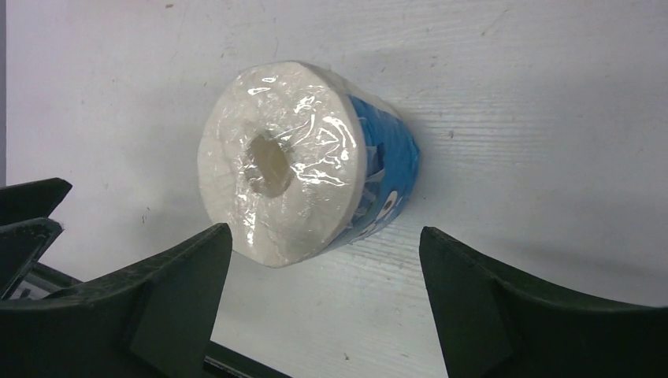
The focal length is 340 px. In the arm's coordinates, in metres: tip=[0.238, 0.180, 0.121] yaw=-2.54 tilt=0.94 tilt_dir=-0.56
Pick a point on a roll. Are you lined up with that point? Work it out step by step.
Roll: pixel (309, 157)
Spot straight below the gripper: (341, 225)
Offset right in the image ≈ -0.015 m
Offset up in the image ≈ 0.033 m
Image right, in the arm's axes = (cos(yaw), sin(yaw)) = (cos(-2.54), sin(-2.54)) = (-0.824, -0.566)
Image up, in the arm's axes = (-sin(yaw), cos(yaw)) = (0.566, -0.824)
Move = offset right × image right + offset up × image up = -0.015 × (-0.824, -0.566) + 0.033 × (0.566, -0.824) = (0.031, -0.019) m
New position = tip + move = (0.238, 0.180) + (0.031, -0.019) = (0.269, 0.161) m
Distance to move = √(0.031² + (-0.019)²) = 0.036 m
Lined up (within 0.02 m)? 0.036 ≥ 0.02, so no
